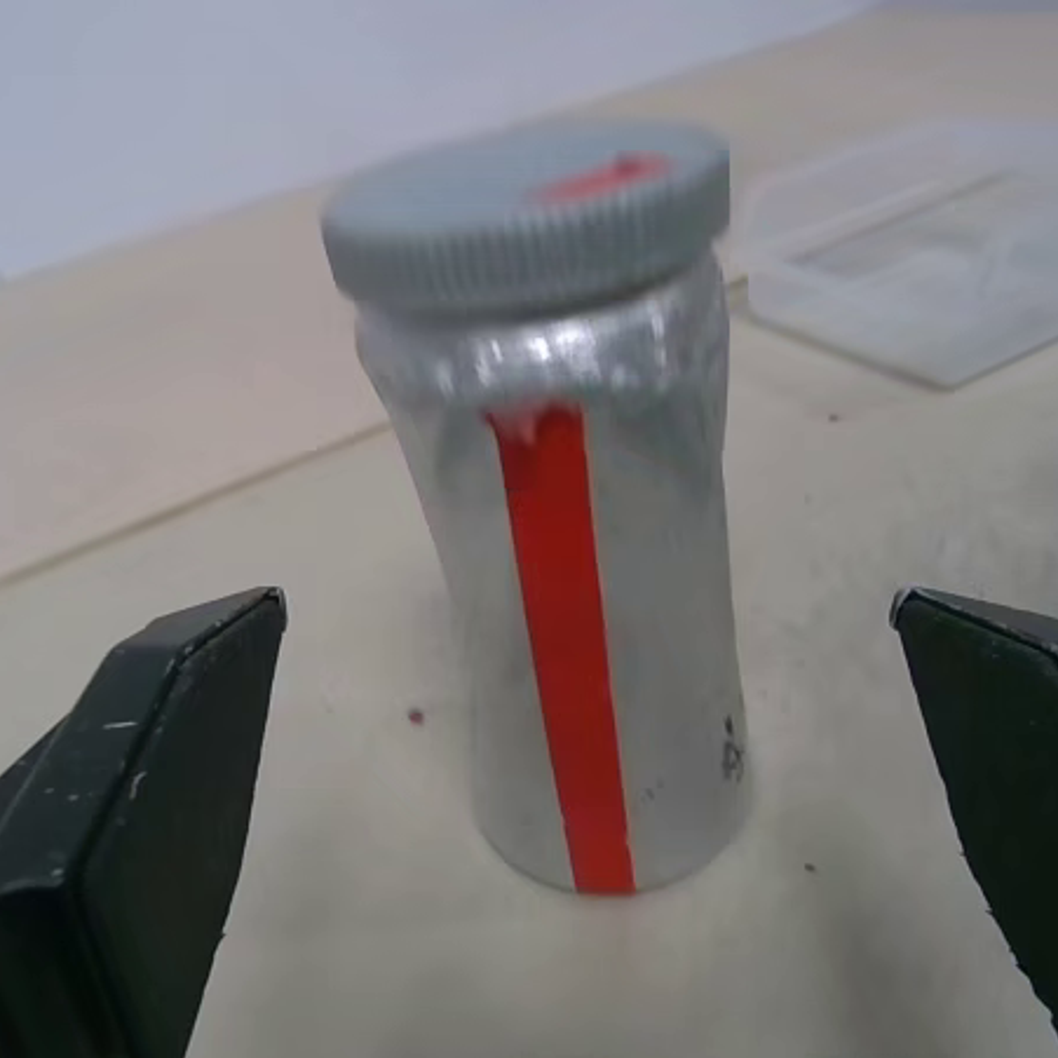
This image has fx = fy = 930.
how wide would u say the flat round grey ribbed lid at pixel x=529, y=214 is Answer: Approximately 0.7 in
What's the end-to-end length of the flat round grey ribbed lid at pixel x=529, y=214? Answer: Approximately 1.8 in
